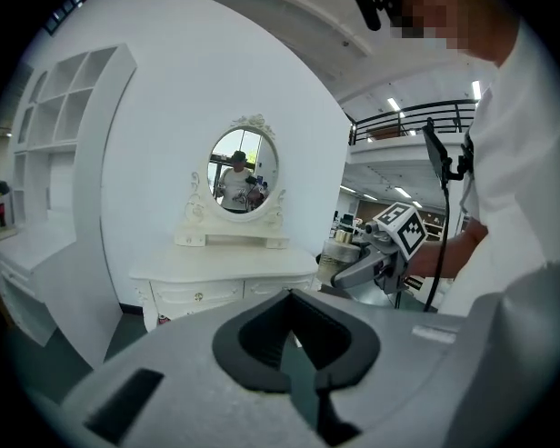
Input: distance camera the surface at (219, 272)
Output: ~59.6cm
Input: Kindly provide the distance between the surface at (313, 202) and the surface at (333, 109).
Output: ~100.2cm
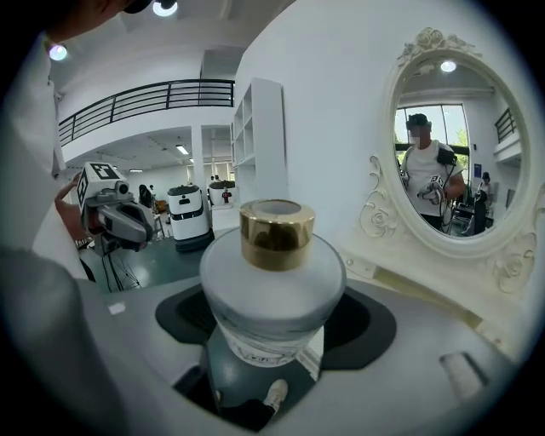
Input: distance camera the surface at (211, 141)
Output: ~375.0cm
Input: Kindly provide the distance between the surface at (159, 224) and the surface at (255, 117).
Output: ~379.3cm
